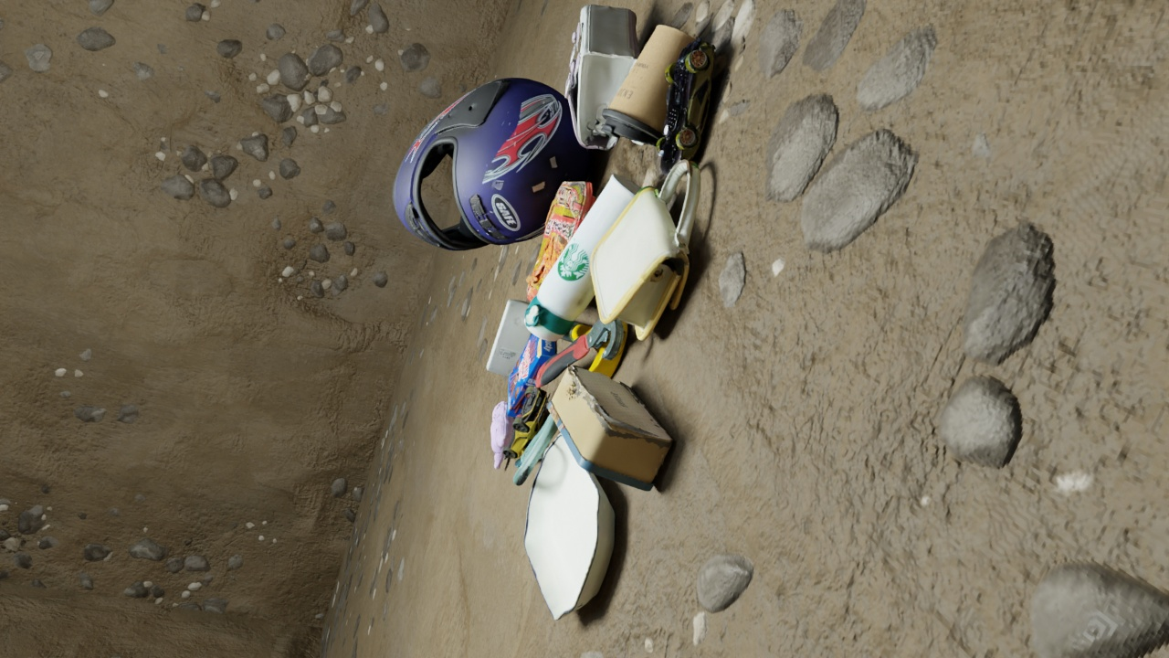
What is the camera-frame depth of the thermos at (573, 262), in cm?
105.3
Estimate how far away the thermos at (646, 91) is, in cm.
102.4
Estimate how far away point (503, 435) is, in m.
1.369
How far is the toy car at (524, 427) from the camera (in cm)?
123.7
